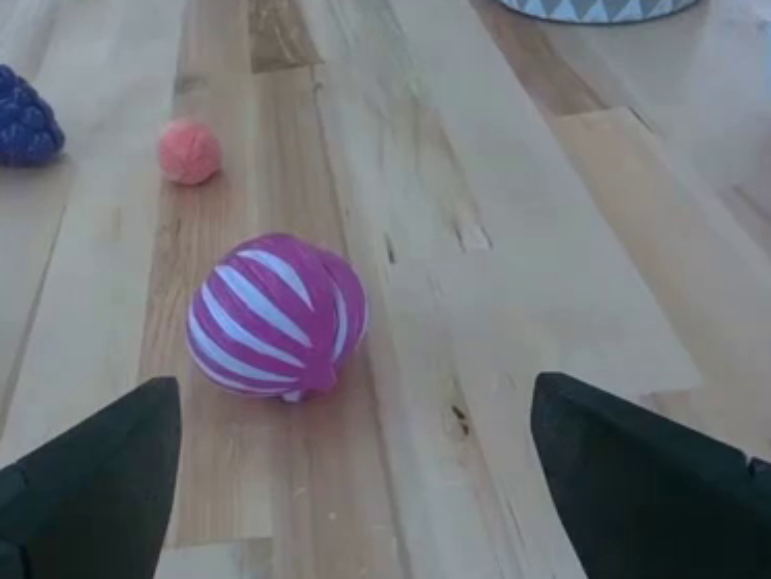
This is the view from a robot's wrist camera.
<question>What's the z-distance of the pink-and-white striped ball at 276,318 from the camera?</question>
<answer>about 18.4 cm</answer>
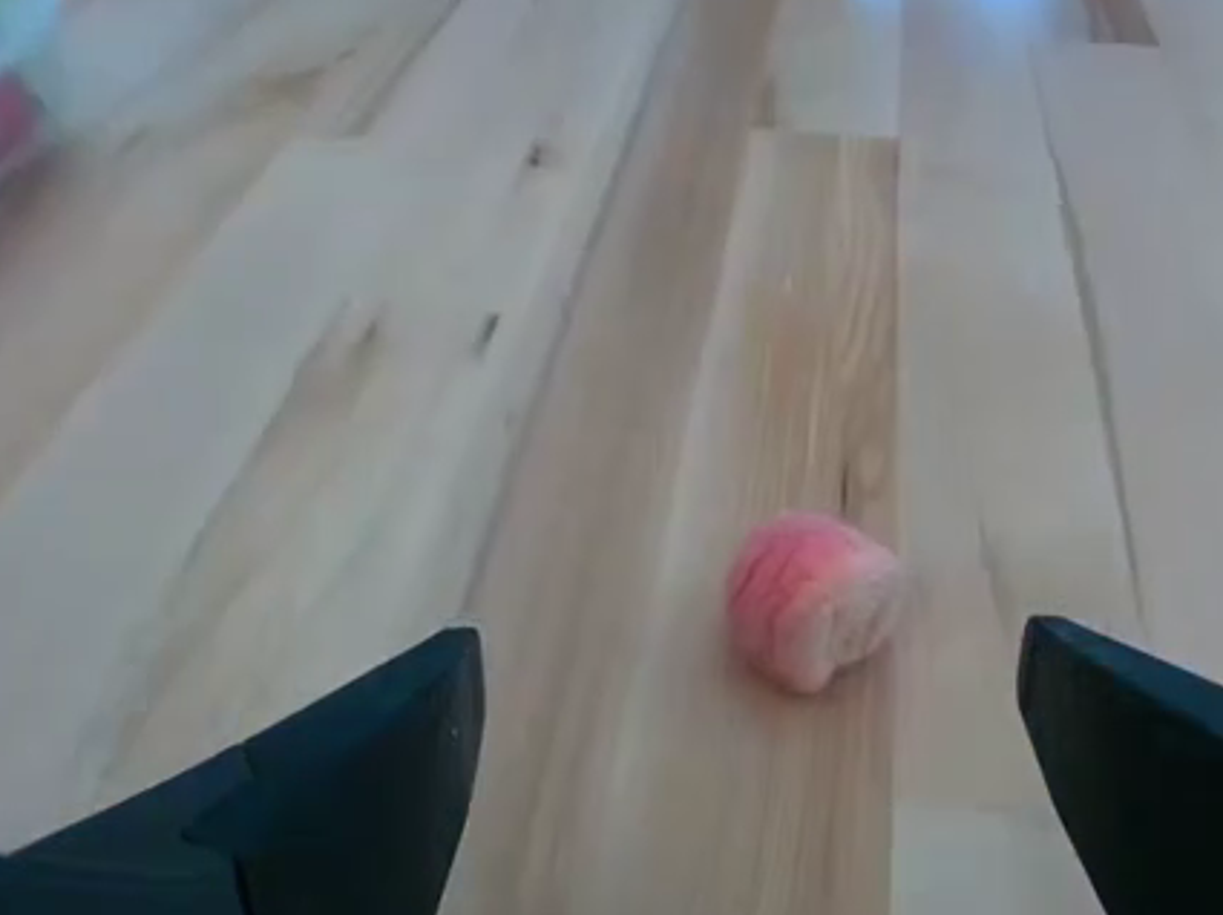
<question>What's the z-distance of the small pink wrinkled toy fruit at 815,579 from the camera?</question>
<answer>about 14.3 cm</answer>
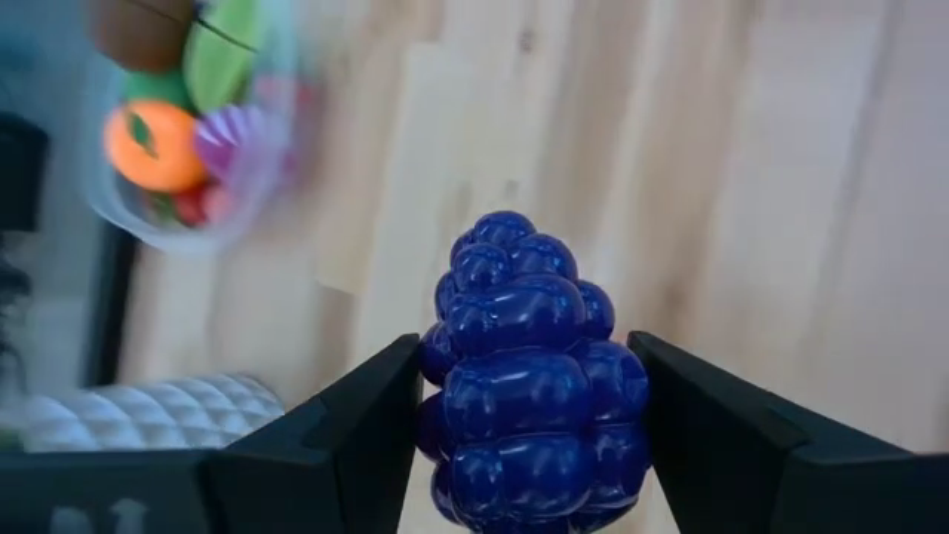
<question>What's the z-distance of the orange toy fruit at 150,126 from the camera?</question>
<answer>about 26.6 cm</answer>
